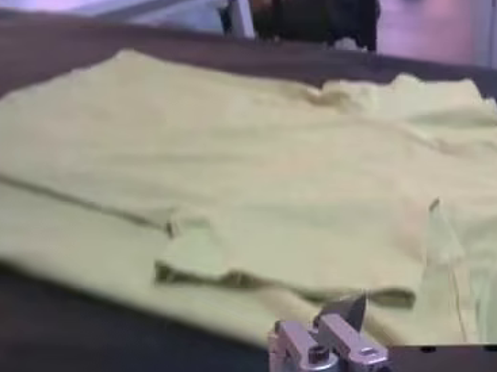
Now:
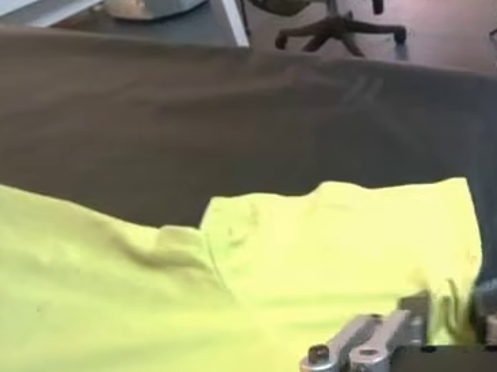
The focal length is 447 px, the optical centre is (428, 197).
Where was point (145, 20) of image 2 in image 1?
hidden
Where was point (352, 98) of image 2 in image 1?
[349, 68]
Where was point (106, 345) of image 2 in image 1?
[206, 152]
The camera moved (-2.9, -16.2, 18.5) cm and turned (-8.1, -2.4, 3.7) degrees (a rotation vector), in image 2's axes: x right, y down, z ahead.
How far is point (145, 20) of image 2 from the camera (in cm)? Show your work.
Same point in image 1: hidden, so can't triangulate
Depth: about 243.9 cm
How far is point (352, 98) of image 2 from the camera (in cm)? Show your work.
Same point in image 1: (349, 68)
Lens distortion: small
Without the rotation = (349, 68) rotated by (8.1, 2.4, -3.7) degrees = (354, 3)
Parallax in y = 3 - 98 = -95 px
Pixels from centre = 3 - 197 = -194 px
Depth = (focal length * move down - pixels from centre * move ahead) / parallax = (447 * (-16.2) - (-194) * 18.5) / (-95) = (-7241.4 - (-3589)) / (-95) = -3652.4 / (-95) = 38.4 cm
